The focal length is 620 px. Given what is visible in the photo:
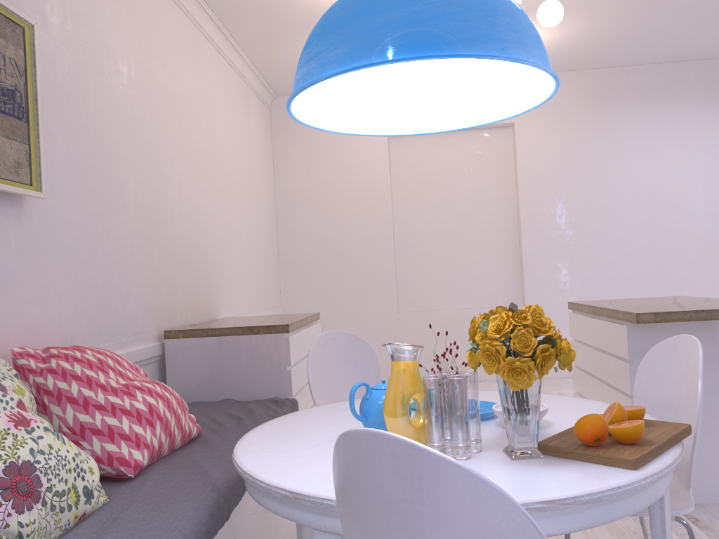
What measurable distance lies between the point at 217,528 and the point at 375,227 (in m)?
4.65

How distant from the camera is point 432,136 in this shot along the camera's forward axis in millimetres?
6219

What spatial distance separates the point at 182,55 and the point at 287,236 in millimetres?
2585

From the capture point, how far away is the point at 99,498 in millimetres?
1630

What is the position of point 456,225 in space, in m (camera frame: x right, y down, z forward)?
(0.96, -0.44, 6.19)

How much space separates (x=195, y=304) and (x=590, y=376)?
2.32 metres

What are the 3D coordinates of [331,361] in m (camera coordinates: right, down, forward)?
(-0.12, 0.38, 2.57)

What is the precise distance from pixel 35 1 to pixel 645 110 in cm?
534

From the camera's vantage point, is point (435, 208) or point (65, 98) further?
point (435, 208)

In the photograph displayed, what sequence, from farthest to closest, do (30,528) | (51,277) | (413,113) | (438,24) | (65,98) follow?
1. (65,98)
2. (51,277)
3. (413,113)
4. (30,528)
5. (438,24)

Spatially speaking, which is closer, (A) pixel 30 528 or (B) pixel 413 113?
(A) pixel 30 528

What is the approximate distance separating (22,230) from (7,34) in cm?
65

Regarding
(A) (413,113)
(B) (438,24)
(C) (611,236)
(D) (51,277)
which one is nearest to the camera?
(B) (438,24)

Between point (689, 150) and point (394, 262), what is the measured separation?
2973mm

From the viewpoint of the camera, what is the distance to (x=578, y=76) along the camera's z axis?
19.6 feet

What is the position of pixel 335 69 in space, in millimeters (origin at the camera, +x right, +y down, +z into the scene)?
(-43, -356, 1110)

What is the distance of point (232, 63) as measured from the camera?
4911 millimetres

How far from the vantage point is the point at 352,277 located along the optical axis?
20.1 feet

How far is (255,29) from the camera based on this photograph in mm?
4595

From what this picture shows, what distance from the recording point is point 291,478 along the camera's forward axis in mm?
1337

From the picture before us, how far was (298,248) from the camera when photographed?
6193mm

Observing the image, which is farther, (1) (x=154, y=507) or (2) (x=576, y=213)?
(2) (x=576, y=213)

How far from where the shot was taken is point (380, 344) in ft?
20.0
